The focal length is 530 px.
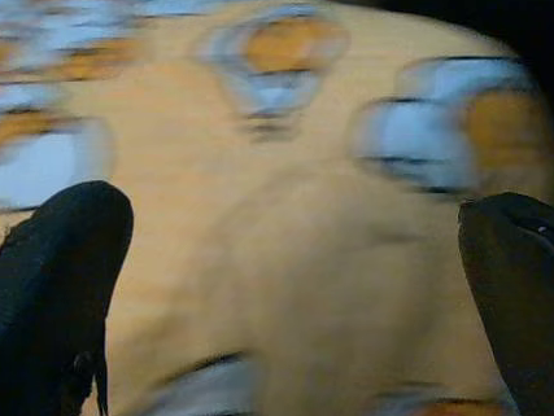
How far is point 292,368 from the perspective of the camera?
1.188 feet

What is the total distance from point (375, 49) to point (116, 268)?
1.586 ft

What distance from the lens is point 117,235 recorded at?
0.313ft

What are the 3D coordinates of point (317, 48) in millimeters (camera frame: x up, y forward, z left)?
(163, 537, -41)

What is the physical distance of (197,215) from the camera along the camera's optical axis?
0.375 meters

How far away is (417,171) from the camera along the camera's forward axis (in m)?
0.443

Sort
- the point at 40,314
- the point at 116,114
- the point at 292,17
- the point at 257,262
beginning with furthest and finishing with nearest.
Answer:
the point at 292,17 > the point at 116,114 > the point at 257,262 > the point at 40,314

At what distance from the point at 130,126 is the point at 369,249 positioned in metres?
0.232

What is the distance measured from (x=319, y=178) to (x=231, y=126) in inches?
3.59

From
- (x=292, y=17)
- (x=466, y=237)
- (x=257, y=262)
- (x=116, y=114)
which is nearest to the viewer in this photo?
(x=466, y=237)

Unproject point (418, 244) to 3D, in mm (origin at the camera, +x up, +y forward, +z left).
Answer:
(-29, 429, -112)

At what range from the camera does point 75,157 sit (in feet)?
1.434

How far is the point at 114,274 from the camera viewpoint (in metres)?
0.094

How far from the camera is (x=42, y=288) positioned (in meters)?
0.066

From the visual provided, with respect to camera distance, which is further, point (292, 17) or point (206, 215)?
point (292, 17)

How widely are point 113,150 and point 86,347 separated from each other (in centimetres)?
38.2

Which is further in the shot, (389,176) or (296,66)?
(296,66)

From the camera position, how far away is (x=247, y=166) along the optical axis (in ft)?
1.342

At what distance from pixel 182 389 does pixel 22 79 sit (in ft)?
1.383

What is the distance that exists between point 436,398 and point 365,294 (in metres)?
0.172

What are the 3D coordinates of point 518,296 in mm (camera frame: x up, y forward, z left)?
(-14, 84, -37)

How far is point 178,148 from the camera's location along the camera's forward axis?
1.415 feet
